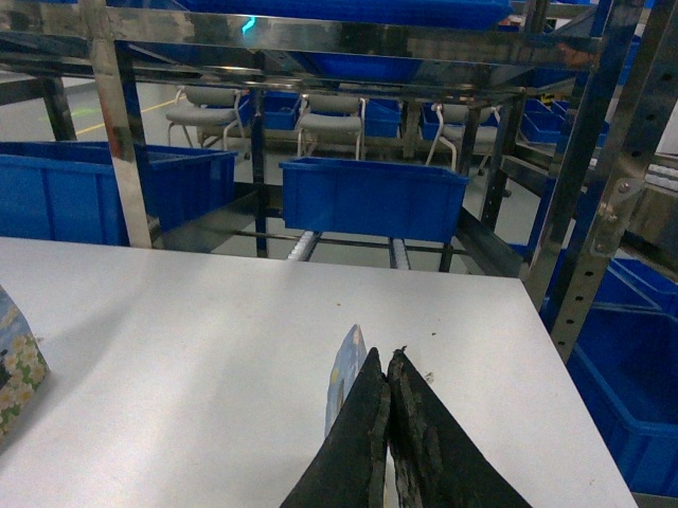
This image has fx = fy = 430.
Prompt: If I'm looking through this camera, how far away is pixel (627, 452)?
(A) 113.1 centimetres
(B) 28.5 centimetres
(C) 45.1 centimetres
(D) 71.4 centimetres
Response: (D) 71.4 centimetres

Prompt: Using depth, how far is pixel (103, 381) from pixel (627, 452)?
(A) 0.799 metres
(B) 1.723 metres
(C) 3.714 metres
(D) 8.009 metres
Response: (A) 0.799 metres

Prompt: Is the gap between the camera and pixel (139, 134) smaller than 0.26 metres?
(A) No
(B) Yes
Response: (A) No

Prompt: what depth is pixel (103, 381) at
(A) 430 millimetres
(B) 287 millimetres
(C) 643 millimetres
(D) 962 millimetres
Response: (A) 430 millimetres

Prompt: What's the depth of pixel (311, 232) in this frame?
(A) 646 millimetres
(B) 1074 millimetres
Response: (B) 1074 millimetres

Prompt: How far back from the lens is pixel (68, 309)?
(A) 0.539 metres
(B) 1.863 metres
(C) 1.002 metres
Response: (A) 0.539 metres

